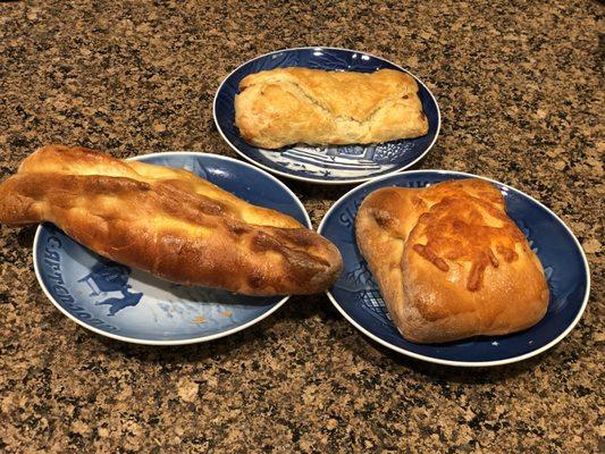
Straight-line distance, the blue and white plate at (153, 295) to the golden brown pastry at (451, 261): 7.6 inches.
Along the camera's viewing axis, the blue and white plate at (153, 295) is 24.1 inches out.
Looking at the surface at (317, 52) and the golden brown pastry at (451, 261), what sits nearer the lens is the golden brown pastry at (451, 261).
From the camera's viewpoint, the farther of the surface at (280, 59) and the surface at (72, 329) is the surface at (280, 59).
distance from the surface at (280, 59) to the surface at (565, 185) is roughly 10.2 inches
